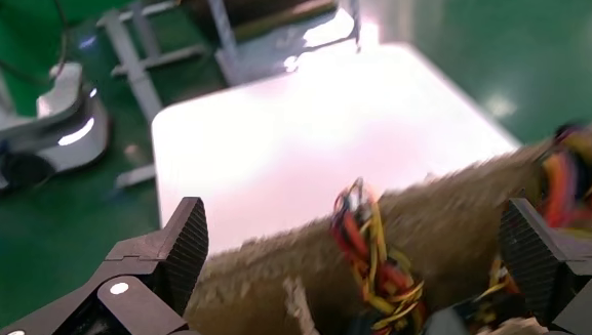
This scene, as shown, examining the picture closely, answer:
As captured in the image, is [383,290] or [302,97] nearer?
[383,290]

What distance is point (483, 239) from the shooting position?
329mm

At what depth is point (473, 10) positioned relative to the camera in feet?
7.965

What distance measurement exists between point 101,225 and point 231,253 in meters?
1.540

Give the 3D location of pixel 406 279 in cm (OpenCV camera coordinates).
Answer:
(7.7, 7.8, 30.4)

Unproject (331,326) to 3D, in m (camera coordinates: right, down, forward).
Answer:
(0.028, 0.123, 0.339)

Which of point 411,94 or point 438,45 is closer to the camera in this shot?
point 411,94

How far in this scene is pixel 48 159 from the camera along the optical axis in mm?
1838

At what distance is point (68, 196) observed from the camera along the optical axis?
1.831m

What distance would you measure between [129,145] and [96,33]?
1.473 meters

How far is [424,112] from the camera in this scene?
81.2 cm

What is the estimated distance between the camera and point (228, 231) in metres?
0.684

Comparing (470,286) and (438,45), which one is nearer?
(470,286)

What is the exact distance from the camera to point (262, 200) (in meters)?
0.720

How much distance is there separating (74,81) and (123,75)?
0.653m

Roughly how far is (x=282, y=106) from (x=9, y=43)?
0.859m

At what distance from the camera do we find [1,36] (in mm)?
1239

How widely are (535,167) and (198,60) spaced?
7.645 ft

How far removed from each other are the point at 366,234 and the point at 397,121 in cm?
55.5

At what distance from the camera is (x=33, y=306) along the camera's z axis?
1.455m

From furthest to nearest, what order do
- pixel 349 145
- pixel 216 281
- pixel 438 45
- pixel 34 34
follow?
pixel 438 45
pixel 34 34
pixel 349 145
pixel 216 281

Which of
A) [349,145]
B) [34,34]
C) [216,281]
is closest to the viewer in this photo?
[216,281]

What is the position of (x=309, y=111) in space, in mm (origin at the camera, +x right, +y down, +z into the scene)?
(27, -109, 873)
